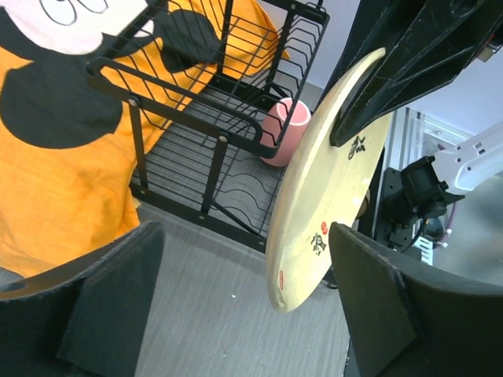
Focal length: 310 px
How far should the end effector advance along its axis to be level with the tan plate near (325, 184) in cm? Just the number.
Answer: 5.7
Determine the left-right offset of the tan plate near (325, 184) from the fingertips. (Unit: cm) Just the number. Count right as positive.
Answer: 5.4
